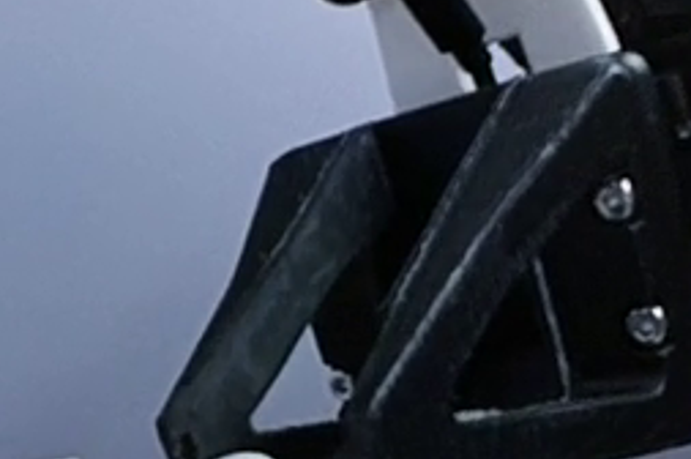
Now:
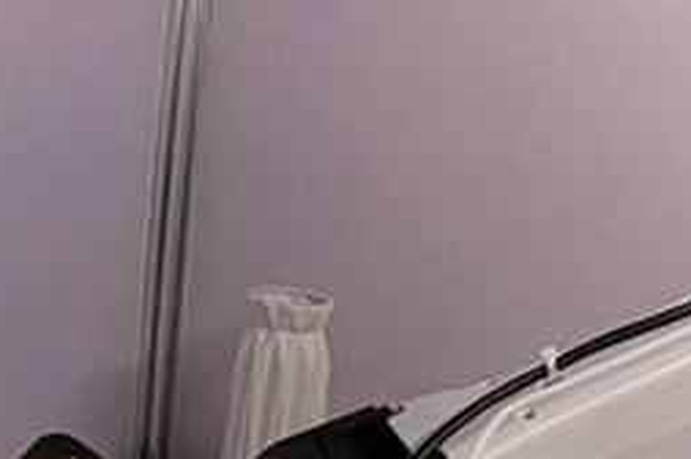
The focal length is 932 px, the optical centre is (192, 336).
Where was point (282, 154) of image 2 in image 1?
out of view
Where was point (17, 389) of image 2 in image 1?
out of view
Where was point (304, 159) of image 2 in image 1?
out of view
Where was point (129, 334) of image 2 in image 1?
out of view
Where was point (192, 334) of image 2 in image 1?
out of view
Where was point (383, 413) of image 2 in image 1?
moved
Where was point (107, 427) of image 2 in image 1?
out of view
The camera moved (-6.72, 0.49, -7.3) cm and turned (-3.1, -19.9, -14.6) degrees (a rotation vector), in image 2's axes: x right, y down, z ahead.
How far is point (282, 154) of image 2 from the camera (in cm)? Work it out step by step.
Same point in image 1: out of view, so can't triangulate
Depth by eye ≈ 87.9 cm
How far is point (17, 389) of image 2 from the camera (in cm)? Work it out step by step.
Same point in image 1: out of view, so can't triangulate
Depth by eye ≈ 83.8 cm
